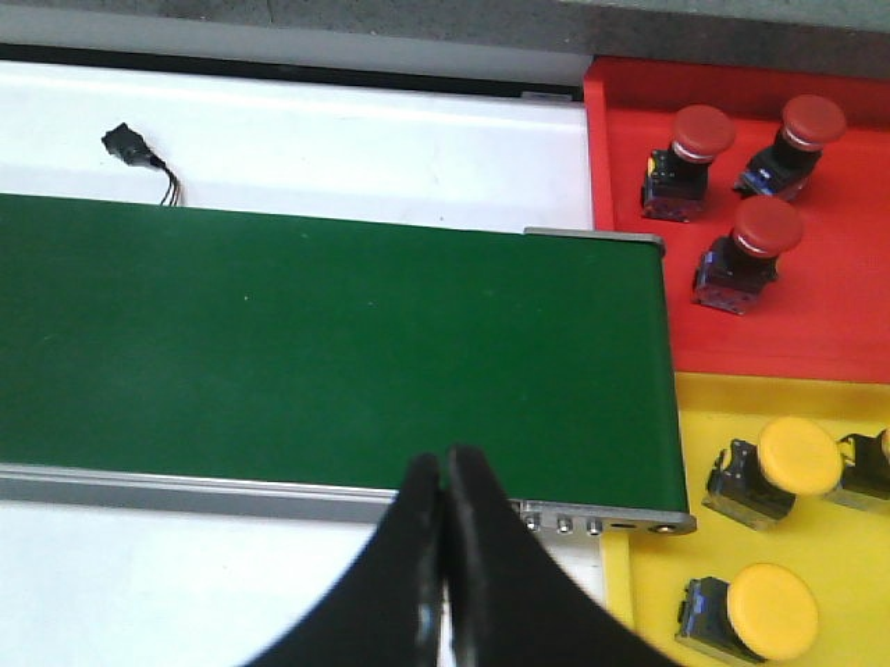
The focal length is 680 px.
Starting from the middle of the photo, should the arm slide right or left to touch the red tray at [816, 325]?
right

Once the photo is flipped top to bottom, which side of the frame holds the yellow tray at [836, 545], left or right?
right

